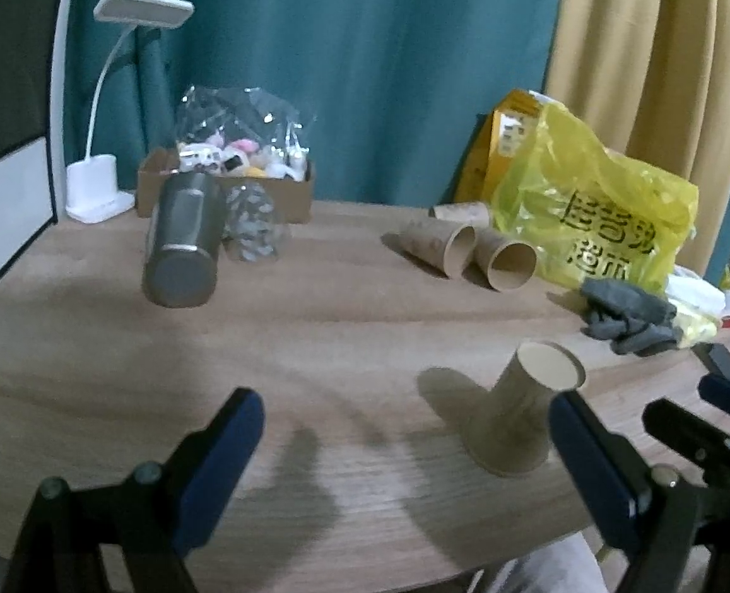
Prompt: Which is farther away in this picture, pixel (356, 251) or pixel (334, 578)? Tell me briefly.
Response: Looking at pixel (356, 251) and pixel (334, 578), the one further back is pixel (356, 251).

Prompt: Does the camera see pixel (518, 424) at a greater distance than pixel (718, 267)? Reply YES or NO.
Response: NO.

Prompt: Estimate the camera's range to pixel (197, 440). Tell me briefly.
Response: The distance between the lens and pixel (197, 440) is 8.9 centimetres.

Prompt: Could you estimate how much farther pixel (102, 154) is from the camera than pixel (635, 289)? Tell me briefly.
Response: Behind pixel (635, 289), at a greater camera distance, sits pixel (102, 154), by 7.7 centimetres.

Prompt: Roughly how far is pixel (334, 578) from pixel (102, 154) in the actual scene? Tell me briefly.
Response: The estimated distance from pixel (102, 154) to pixel (334, 578) is 63.9 centimetres.

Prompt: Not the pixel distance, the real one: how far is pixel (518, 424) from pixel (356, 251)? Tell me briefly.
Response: The direct distance between pixel (518, 424) and pixel (356, 251) works out to 33.0 centimetres.

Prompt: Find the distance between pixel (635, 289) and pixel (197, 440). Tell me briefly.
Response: The 3D distance between pixel (635, 289) and pixel (197, 440) comes to 50.7 centimetres.

